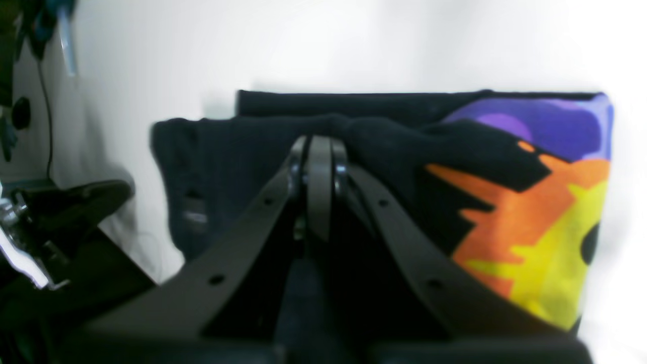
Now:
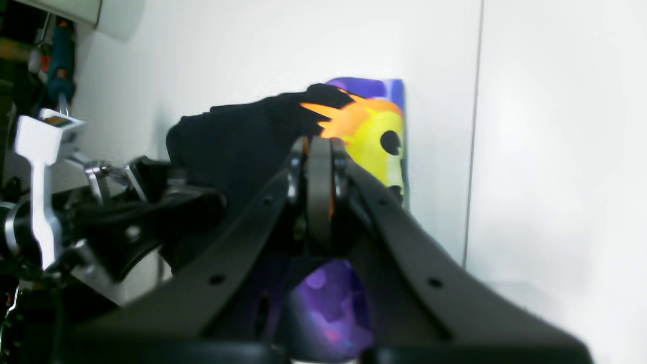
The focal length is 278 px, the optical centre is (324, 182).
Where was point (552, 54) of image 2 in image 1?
out of view
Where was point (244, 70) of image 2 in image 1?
[317, 16]
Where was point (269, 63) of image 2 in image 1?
[366, 14]
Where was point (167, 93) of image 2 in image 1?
[189, 29]
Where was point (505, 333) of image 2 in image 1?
on the gripper
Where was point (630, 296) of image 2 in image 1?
out of view
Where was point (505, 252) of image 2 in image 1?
out of view
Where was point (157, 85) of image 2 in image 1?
[174, 13]
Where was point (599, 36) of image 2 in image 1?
out of view
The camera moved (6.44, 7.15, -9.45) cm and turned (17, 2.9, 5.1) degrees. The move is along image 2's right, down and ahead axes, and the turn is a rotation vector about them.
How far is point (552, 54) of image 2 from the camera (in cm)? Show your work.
Same point in image 1: out of view, so can't triangulate
Depth: about 15.4 cm
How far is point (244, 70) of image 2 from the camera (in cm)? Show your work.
Same point in image 1: (317, 16)
Lens distortion: small
With the camera's turn undone = (317, 16) rotated by (-17, -2.9, -5.1) degrees = (295, 115)
Parallax in x = 295 - 244 = 51 px
Pixels from centre = 295 - 324 = -29 px
Depth = (focal length * move right - pixels from centre * move ahead) / parallax = (278 * 6.44 - (-29) * (-9.45)) / 51 = (1790.32 - 274.05) / 51 = 1516.27 / 51 = 29.7 cm
